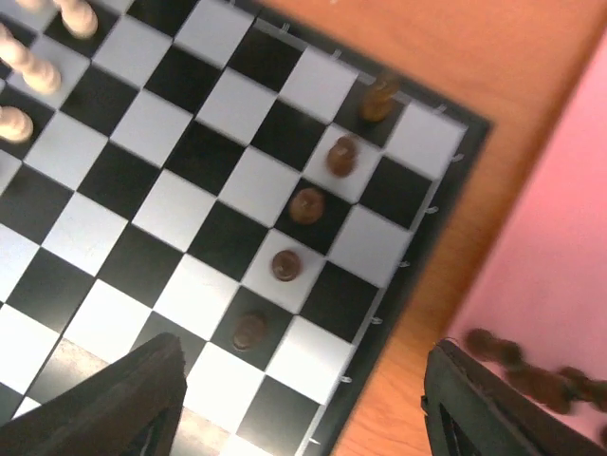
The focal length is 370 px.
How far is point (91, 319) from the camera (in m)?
0.179
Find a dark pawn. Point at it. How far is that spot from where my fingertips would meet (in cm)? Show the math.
Where the fingertips would meet: at (308, 359), depth ≈ 9.5 cm
Dark pawn: at (285, 261), depth ≈ 16.0 cm
Ahead = object depth − fingertip depth = 16.0 − 9.5 = 6.5 cm
Right of the fingertips ≈ -0.9 cm
Down from the fingertips ≈ -1.9 cm
Distance = √(ahead² + right² + down²) = √(6.5² + (-0.9)² + (-1.9)²) = 6.8 cm
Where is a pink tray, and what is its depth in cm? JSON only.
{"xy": [538, 294], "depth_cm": 20.2}
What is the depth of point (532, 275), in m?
0.204
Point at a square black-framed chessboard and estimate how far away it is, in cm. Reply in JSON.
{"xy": [161, 168], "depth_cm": 18.9}
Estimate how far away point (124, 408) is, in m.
0.065
